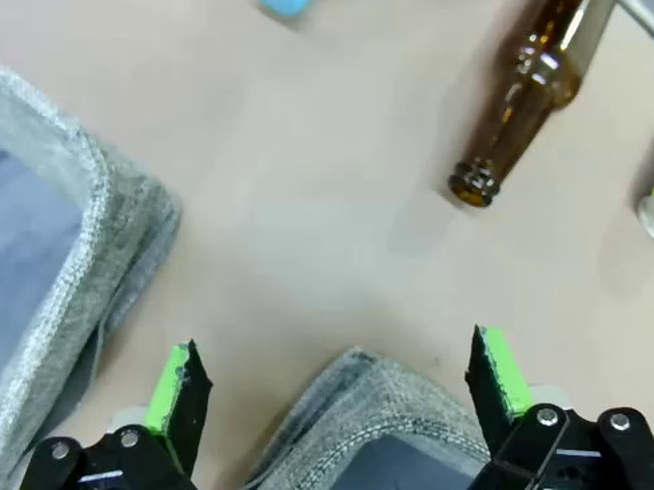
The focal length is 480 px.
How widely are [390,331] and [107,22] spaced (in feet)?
0.79

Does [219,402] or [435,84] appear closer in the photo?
[219,402]

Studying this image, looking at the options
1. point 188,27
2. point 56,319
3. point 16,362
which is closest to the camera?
point 56,319

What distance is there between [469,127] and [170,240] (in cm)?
17.9

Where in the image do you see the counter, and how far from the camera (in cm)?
(296, 170), 25.4 cm

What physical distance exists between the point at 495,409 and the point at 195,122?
208 mm

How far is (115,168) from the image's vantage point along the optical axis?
0.488 feet

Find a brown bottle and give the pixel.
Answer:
(535, 78)

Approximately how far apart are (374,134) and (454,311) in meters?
0.11

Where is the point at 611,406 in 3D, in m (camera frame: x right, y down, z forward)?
(0.190, 0.109, 0.273)

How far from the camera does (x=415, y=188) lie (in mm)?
262

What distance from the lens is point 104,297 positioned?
183mm

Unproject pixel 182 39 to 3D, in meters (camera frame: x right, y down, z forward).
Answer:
(-0.082, -0.116, 0.250)

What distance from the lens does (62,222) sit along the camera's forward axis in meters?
0.23

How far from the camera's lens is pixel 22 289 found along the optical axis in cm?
22.6

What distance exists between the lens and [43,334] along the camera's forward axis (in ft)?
0.45

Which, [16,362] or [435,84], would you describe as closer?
[16,362]

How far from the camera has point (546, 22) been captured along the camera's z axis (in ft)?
0.79

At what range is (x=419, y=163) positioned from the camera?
0.26 meters
